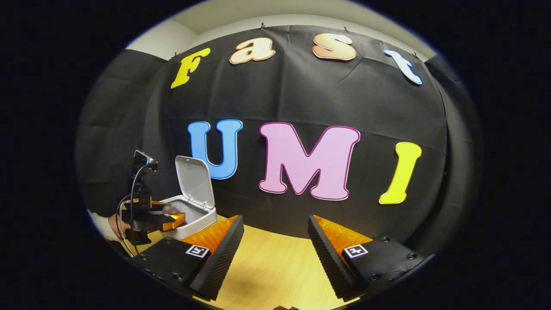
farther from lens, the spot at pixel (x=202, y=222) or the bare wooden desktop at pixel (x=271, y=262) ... The bare wooden desktop at pixel (x=271, y=262).
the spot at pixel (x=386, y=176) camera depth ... 39.8 centimetres.
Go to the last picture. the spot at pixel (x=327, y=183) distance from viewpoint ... 46.7 centimetres.
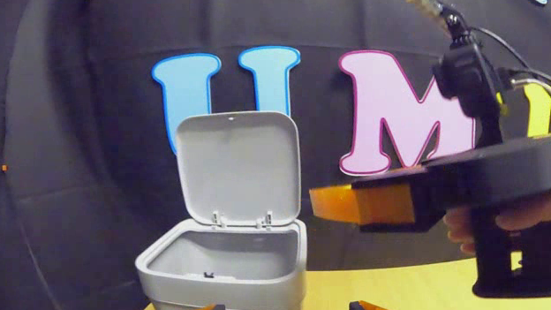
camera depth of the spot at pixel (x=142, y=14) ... 57.5 centimetres.
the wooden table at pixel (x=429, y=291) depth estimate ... 55.4 centimetres.
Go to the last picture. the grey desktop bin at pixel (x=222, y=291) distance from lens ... 26.6 centimetres.
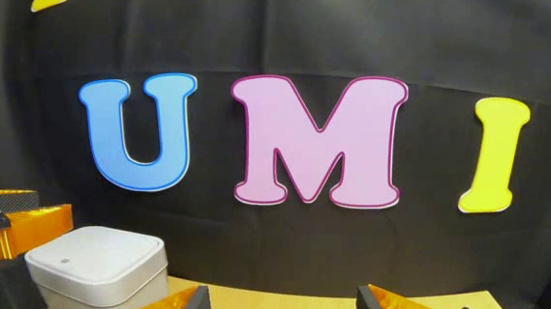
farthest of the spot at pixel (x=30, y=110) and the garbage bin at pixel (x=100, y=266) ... The spot at pixel (x=30, y=110).
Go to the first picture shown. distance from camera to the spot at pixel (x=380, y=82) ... 33.8 centimetres.
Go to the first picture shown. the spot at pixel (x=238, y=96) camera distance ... 50.8 centimetres.
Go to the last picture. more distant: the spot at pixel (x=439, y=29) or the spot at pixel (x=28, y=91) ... The spot at pixel (x=28, y=91).
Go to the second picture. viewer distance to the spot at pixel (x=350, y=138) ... 60.6 centimetres.
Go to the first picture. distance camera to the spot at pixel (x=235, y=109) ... 52.1 centimetres.
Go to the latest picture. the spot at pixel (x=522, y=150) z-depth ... 56.4 centimetres.
